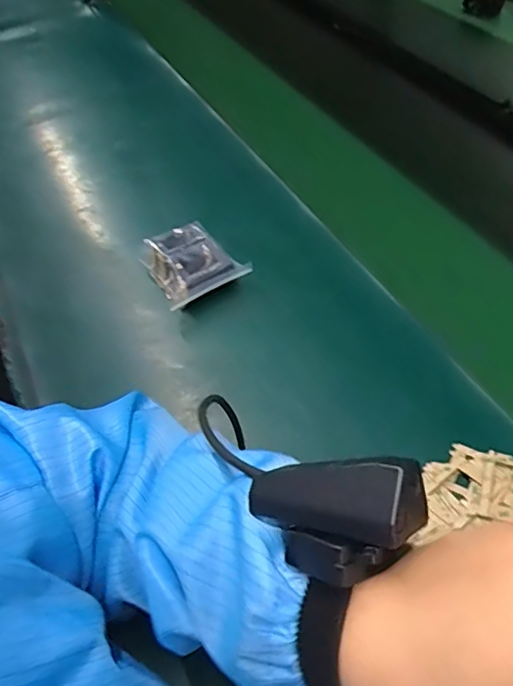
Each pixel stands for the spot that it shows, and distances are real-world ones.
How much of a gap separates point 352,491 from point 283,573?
4.8 centimetres

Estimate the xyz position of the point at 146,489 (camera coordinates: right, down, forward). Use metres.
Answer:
(-0.057, 0.077, 0.294)

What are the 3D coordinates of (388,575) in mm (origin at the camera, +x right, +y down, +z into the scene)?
(53, 93, 217)

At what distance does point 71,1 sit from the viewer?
1176 mm

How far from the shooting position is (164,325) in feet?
1.841

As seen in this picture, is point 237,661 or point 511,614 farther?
point 237,661

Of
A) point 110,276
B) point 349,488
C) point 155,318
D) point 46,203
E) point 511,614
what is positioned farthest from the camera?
point 46,203

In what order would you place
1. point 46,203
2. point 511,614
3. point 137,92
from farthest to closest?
point 137,92, point 46,203, point 511,614

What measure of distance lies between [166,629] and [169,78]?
85.8cm

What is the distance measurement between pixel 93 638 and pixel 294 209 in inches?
18.44

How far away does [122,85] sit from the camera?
3.315 ft

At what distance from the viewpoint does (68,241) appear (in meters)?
0.706

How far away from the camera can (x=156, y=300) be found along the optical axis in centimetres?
59.0

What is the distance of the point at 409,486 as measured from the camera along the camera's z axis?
21.1cm

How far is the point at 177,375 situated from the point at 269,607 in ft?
1.068

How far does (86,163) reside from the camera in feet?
2.580

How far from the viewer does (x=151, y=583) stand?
0.260 meters

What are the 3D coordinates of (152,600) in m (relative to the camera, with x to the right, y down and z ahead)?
(-0.048, 0.119, 0.258)

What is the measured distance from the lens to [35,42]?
1156 mm

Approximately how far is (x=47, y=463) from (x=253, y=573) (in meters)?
0.134

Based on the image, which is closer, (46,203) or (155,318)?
(155,318)

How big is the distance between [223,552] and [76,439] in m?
0.111

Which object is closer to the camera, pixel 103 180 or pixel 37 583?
pixel 37 583
